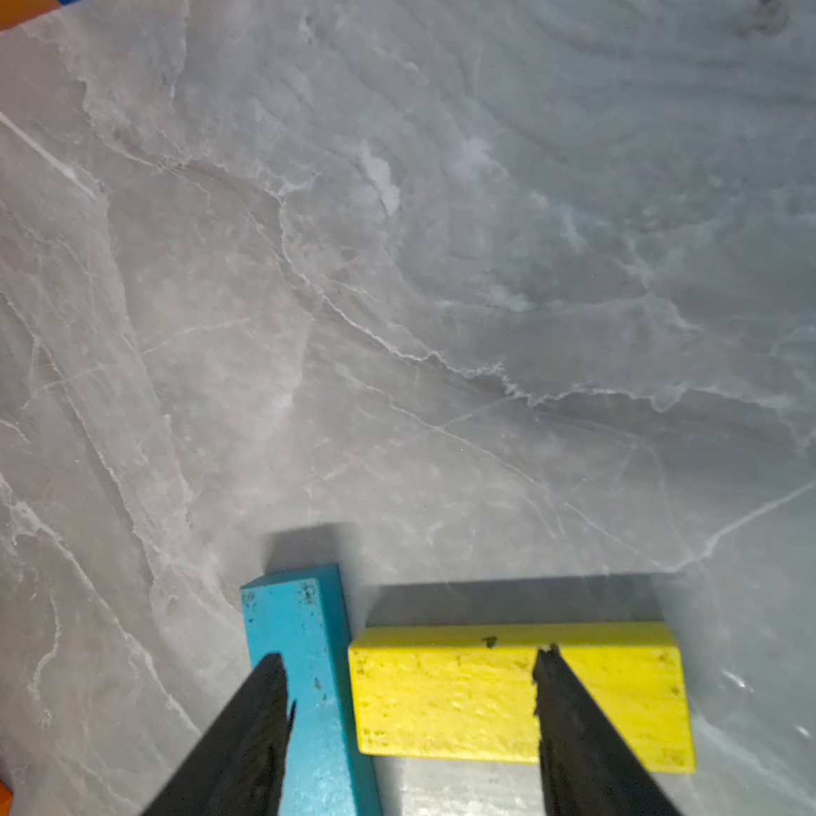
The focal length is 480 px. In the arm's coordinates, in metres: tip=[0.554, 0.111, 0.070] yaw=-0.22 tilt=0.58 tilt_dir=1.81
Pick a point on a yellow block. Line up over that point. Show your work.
Yellow block: pixel (443, 691)
Where the gripper would land: (465, 596)
Error right in the picture ≈ -0.004 m
Error up in the picture ≈ -0.020 m
Picture right, in the arm's axes = (cos(yaw), sin(yaw)) = (cos(-0.22), sin(-0.22)) = (0.976, -0.218)
Picture up, in the arm's axes = (-sin(yaw), cos(yaw)) = (0.218, 0.976)
Move = error right × picture right + error up × picture up = -0.004 × (0.976, -0.218) + (-0.020) × (0.218, 0.976) = (-0.008, -0.019) m
Goal = tip + move = (0.554, 0.111) + (-0.008, -0.019) = (0.546, 0.092) m
Distance to move = √((-0.008)² + (-0.019)²) = 0.021 m
Lined up to begin with (within 0.02 m)? 0.021 ≥ 0.02, so no
